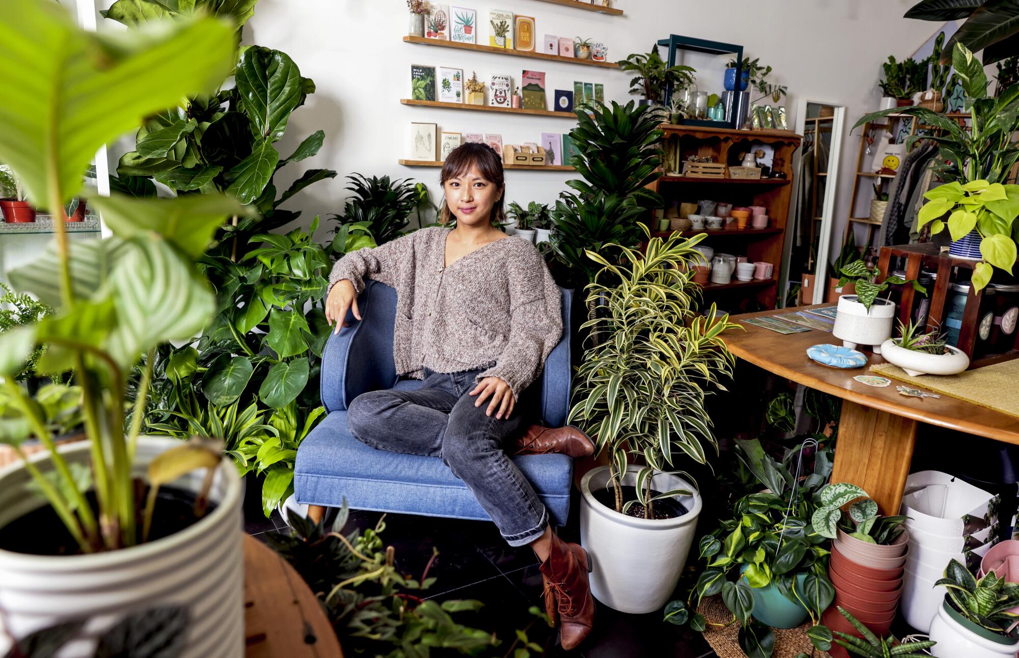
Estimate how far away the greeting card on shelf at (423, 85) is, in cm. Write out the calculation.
Edge pixels: (423, 65), (423, 100)
Real size: about 17.2 cm
Size in the image = 100 - 65 = 35 px
Focal length: about 660 px
Distance from the camera = focal length * real size / size in the image = 660 * 17.2 / 35 = 324.3 cm
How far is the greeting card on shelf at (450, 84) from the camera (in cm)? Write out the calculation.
Edge pixels: (450, 67), (450, 102)
Real size: about 17.4 cm
Size in the image = 102 - 67 = 35 px
Distance from the camera = focal length * real size / size in the image = 660 * 17.4 / 35 = 328.1 cm
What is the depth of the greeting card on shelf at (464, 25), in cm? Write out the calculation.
Edge pixels: (463, 7), (463, 42)
Real size: about 17.4 cm
Size in the image = 42 - 7 = 35 px
Distance from the camera = focal length * real size / size in the image = 660 * 17.4 / 35 = 328.1 cm
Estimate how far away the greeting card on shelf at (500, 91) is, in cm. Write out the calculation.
Edge pixels: (500, 74), (500, 107)
Real size: about 16.8 cm
Size in the image = 107 - 74 = 33 px
Distance from the camera = focal length * real size / size in the image = 660 * 16.8 / 33 = 336.0 cm
